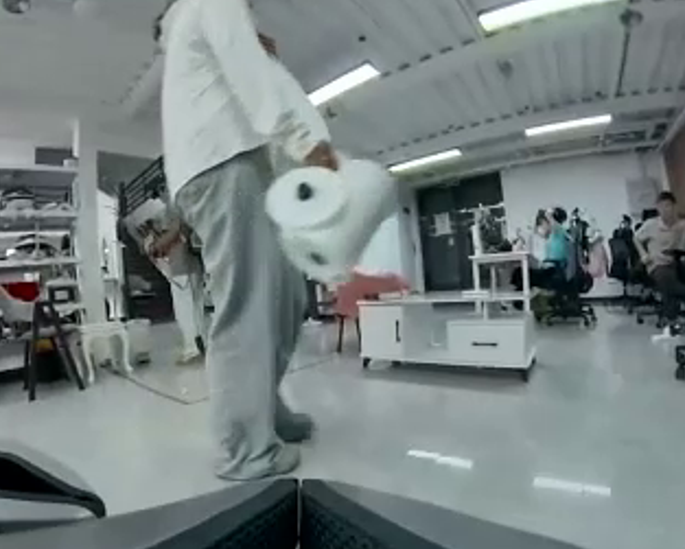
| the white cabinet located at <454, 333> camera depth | 174 cm. |
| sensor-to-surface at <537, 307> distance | 366 cm. |
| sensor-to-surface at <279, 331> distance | 82 cm. |
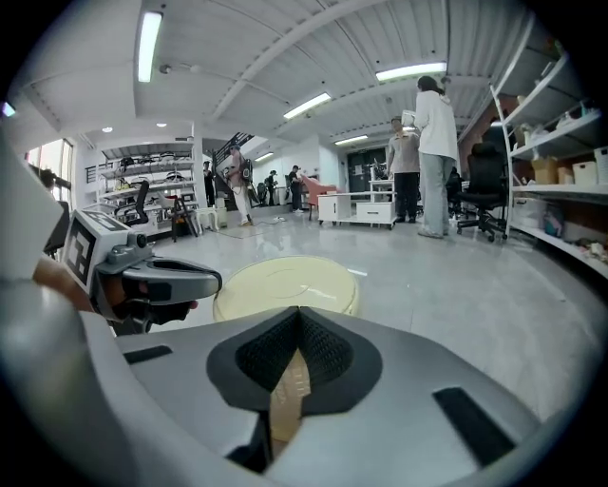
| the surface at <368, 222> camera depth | 159 cm. |
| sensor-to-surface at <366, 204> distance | 159 cm. |
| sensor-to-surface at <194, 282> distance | 13 cm. |
